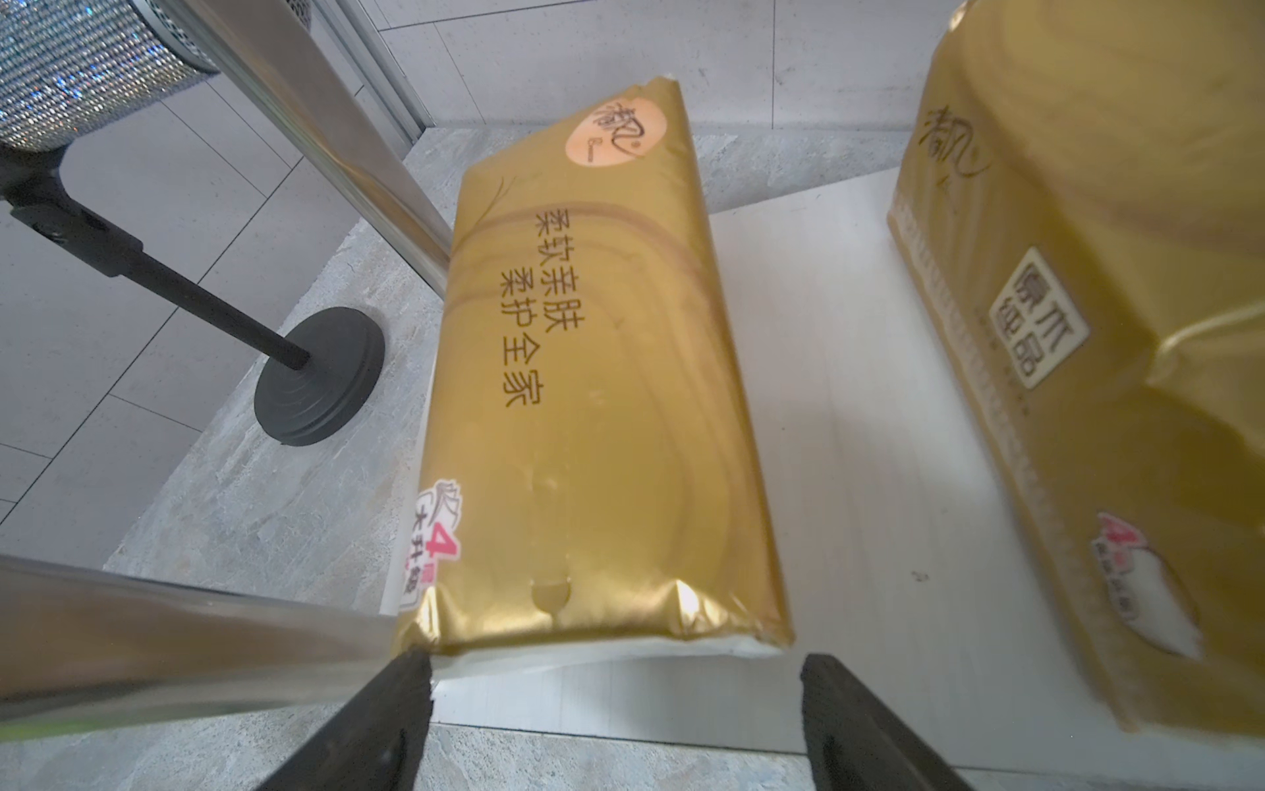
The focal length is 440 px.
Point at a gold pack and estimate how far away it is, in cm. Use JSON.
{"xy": [589, 411], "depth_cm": 9.9}
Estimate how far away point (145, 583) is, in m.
0.10
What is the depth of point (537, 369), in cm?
10.8
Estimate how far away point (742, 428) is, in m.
0.09
